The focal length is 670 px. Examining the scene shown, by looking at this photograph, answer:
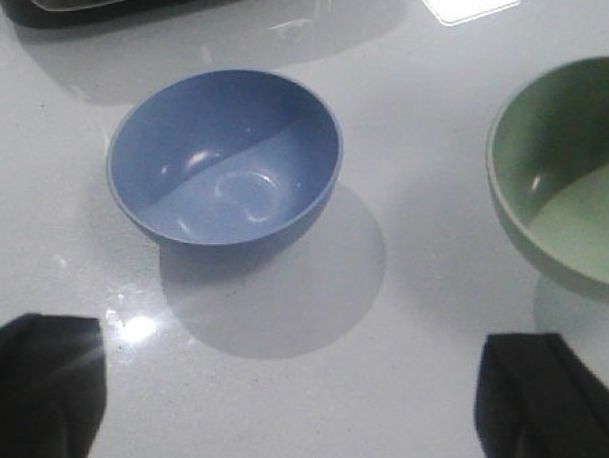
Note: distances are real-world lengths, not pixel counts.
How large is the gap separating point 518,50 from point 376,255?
0.214 meters

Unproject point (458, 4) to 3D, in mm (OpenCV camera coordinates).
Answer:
(123, -179, 540)

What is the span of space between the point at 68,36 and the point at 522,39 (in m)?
0.357

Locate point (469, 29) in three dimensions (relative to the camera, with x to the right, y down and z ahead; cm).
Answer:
(12.7, -15.4, 52.2)

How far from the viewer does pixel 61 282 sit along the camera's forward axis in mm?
408

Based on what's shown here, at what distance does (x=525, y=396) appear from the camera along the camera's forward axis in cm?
9.1

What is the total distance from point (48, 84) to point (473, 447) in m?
0.391

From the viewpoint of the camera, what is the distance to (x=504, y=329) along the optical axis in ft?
1.222

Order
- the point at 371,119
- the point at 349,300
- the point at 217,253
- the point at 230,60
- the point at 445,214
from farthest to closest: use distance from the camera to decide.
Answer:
1. the point at 230,60
2. the point at 371,119
3. the point at 445,214
4. the point at 349,300
5. the point at 217,253

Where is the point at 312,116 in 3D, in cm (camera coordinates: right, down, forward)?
(0.5, -6.9, 41.5)

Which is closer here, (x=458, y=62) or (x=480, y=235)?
(x=480, y=235)

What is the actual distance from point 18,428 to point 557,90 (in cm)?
33.0

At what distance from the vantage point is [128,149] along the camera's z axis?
0.406m

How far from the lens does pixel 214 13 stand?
0.551 m

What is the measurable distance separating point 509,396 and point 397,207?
0.335m

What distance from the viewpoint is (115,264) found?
413mm

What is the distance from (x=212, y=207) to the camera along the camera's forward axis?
1.412ft

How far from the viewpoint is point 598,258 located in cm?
35.0

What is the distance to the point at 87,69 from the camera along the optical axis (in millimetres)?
519

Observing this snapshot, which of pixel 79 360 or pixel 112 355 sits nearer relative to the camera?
pixel 79 360

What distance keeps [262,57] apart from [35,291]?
240 mm

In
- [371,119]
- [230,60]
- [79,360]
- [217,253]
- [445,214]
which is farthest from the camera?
[230,60]

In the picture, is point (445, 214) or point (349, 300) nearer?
point (349, 300)
